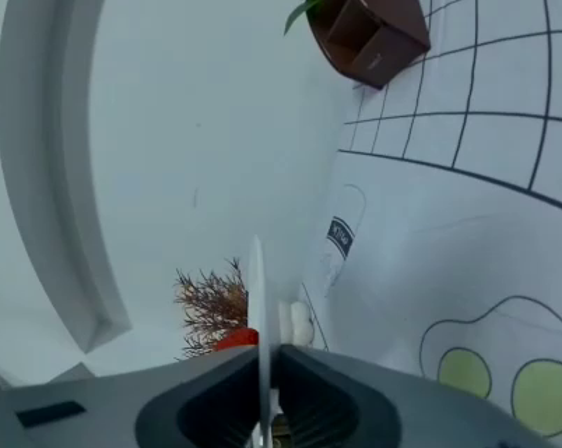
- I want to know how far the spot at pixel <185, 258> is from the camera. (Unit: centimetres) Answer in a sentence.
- The distance from the camera to the spot at pixel <185, 258> is 54.7 centimetres.
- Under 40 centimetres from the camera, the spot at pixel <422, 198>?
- yes
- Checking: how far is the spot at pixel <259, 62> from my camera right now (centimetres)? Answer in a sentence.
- From where the picture was taken, the spot at pixel <259, 62> is about 36.7 centimetres away.
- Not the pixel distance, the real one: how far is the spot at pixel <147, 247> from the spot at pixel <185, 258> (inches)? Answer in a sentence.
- The vector from the spot at pixel <147, 247> to the spot at pixel <185, 258> has a length of 4.4 inches.
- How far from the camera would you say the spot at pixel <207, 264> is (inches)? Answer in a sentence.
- Seen from the camera, the spot at pixel <207, 264> lies at a depth of 22.1 inches.
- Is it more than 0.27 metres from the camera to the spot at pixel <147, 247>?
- yes
